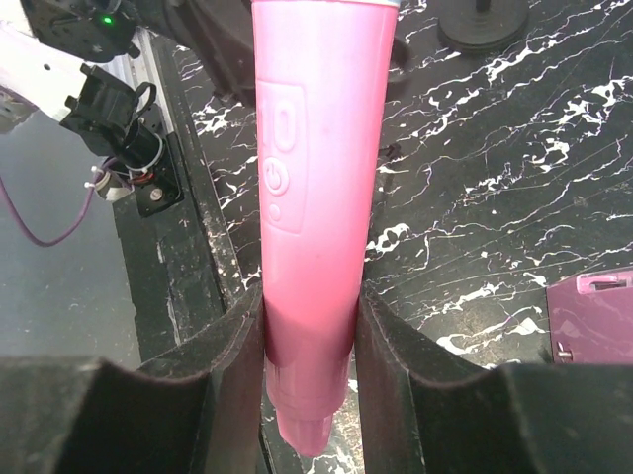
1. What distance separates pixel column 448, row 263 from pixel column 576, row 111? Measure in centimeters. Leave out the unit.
22.3
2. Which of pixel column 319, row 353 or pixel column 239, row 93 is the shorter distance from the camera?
pixel column 319, row 353
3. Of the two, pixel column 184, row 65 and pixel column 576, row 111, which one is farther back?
pixel column 184, row 65
